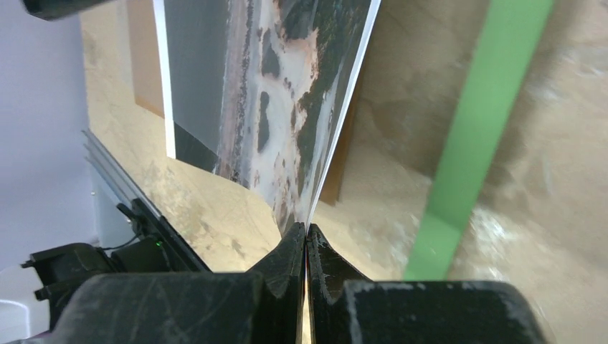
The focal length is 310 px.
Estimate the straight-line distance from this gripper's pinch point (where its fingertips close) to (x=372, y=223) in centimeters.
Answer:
7.4

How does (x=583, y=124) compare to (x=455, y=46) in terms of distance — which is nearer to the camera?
(x=583, y=124)

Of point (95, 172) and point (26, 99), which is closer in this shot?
point (26, 99)

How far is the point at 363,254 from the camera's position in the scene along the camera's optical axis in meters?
0.219

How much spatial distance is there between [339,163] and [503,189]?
97 millimetres

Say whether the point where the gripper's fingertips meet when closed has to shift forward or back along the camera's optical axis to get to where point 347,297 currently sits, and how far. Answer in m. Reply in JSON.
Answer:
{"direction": "back", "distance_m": 0.115}

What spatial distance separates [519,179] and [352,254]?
118 mm

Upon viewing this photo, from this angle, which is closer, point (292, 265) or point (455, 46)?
point (292, 265)

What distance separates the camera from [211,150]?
0.944ft

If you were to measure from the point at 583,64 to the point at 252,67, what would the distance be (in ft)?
0.589

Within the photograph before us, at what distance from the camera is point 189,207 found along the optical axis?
367mm

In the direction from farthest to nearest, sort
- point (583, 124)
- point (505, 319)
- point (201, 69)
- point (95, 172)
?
point (95, 172)
point (201, 69)
point (583, 124)
point (505, 319)

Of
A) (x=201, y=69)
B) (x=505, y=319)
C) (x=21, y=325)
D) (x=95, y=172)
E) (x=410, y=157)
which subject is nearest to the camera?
(x=505, y=319)

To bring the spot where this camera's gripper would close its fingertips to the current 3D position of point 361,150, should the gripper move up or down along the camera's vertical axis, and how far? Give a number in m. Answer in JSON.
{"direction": "up", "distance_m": 0.042}

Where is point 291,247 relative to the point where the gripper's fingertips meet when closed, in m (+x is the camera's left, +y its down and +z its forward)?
(0.004, -0.002, -0.042)

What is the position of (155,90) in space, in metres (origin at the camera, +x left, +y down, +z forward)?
(0.170, -0.095, 0.342)

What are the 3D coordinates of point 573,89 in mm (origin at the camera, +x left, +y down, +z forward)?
(-108, -36, 127)

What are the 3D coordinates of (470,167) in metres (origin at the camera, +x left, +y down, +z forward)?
(-0.074, -0.004, 0.142)

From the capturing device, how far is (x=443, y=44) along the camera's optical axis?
153 millimetres

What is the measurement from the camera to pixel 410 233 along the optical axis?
0.191 metres

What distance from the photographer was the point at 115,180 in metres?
0.513

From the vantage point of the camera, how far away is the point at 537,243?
0.149 metres

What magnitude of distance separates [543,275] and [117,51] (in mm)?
470

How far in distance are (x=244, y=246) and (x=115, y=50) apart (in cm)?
29.9

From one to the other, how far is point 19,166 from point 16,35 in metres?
0.214

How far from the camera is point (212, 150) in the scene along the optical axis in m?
0.286

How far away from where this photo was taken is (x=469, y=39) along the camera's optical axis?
145 mm
